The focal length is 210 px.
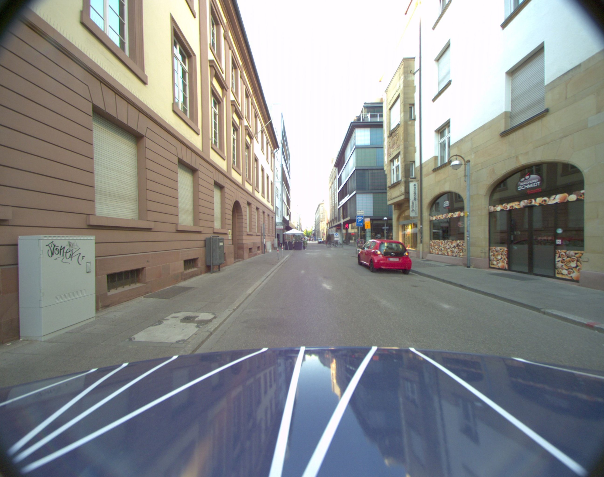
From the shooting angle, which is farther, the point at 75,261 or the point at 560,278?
the point at 560,278

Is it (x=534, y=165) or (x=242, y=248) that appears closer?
(x=534, y=165)

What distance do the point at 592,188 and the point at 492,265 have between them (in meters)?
3.86

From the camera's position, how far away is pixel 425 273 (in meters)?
9.07

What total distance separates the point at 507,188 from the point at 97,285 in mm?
15011

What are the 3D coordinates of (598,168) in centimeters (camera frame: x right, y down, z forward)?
(721, -177, 519)

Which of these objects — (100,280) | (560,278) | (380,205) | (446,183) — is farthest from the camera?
(380,205)

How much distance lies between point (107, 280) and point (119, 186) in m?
2.19

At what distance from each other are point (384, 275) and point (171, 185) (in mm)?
8661

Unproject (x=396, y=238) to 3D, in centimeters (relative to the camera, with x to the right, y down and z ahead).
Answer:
(743, -17, 1694)

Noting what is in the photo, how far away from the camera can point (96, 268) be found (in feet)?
13.5

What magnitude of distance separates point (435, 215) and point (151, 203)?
1379cm

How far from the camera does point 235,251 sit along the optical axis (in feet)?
45.2

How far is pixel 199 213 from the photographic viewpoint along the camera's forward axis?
26.7 feet

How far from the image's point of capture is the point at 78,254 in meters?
3.47

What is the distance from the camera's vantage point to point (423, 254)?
42.5 ft

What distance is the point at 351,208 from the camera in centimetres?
3204

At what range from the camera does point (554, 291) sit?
581 cm

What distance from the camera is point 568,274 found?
596 cm

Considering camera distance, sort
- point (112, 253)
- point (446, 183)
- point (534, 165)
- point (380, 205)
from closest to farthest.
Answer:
point (112, 253), point (534, 165), point (446, 183), point (380, 205)

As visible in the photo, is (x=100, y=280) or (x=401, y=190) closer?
(x=100, y=280)

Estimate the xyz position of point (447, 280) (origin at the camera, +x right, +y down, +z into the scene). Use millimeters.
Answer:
(5224, 1443, 7679)

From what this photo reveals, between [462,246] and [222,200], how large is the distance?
11.9 meters
